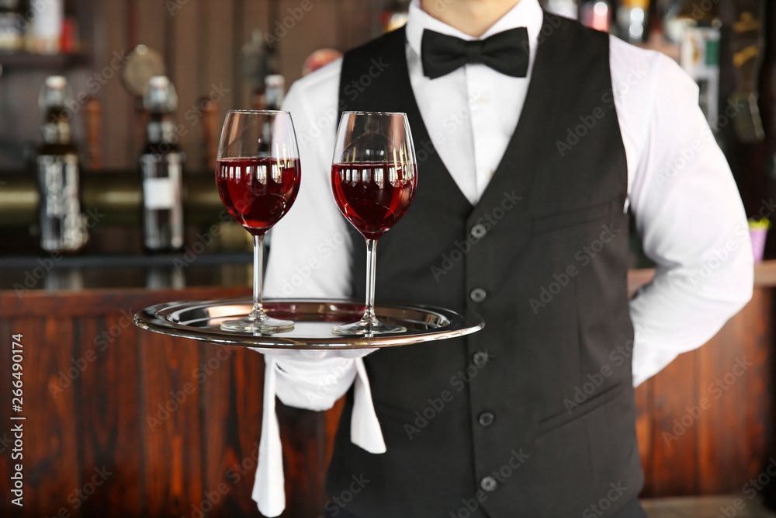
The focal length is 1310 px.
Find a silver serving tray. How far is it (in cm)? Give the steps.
Pixel: (305, 323)
Endpoints: (134, 320), (482, 326)
Span in the image = sqrt((482 - 134)**2 + (326 - 320)**2) = 348 px
True span ~ 32.9 cm
Distance from the camera = focal length * true span / span in the image = 1310 * 32.9 / 348 = 123.8 cm
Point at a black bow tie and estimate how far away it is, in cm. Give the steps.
Pixel: (476, 51)
Endpoints: (420, 54), (528, 51)
Span in the image = sqrt((528 - 420)**2 + (54 - 51)**2) = 108 px
True span ~ 11.8 cm
Distance from the camera = focal length * true span / span in the image = 1310 * 11.8 / 108 = 143.1 cm
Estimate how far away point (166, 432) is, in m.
1.921
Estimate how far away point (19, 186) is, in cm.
225.8
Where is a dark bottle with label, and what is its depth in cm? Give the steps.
Pixel: (161, 171)
Endpoints: (160, 76), (163, 250)
Span in the image = sqrt((163 - 160)**2 + (250 - 76)**2) = 174 px
True span ~ 29.3 cm
Distance from the camera = focal length * true span / span in the image = 1310 * 29.3 / 174 = 220.6 cm
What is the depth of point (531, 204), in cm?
140.0
